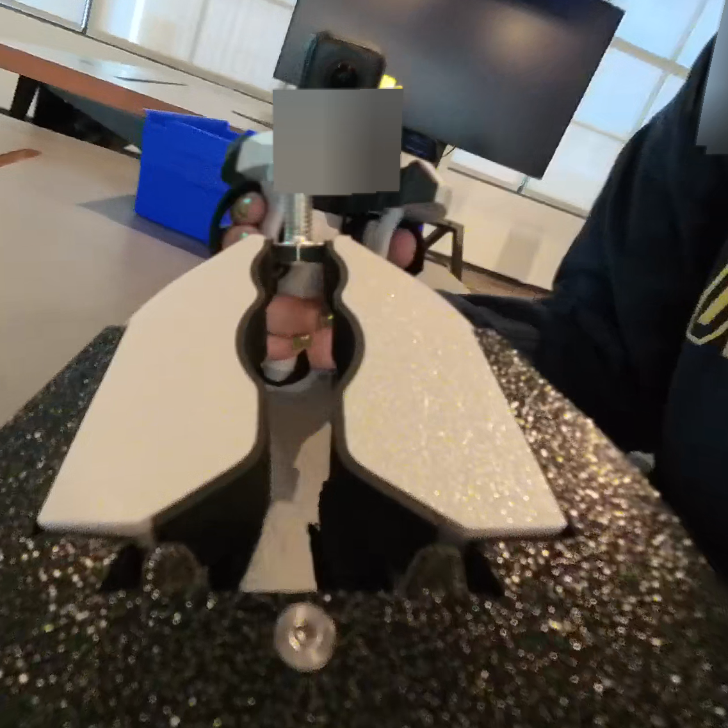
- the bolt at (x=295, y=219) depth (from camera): 12.3 cm
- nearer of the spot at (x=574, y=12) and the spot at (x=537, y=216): the spot at (x=574, y=12)
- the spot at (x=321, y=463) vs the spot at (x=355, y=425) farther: the spot at (x=321, y=463)
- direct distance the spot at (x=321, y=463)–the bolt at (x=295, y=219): 16.6 cm
